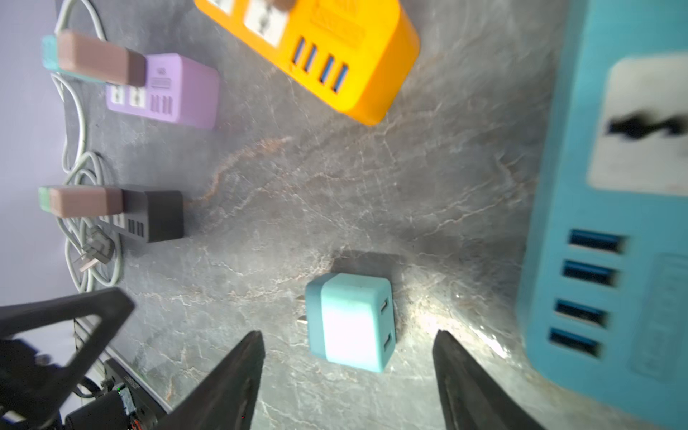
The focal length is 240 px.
> What is the depth gap between the gripper fingertips and the small teal square plug seen at (349,308), along the approach direction only in cm? Number only.
2.8
> aligned with the small teal square plug seen at (349,308) within 3 centimetres?
Yes.
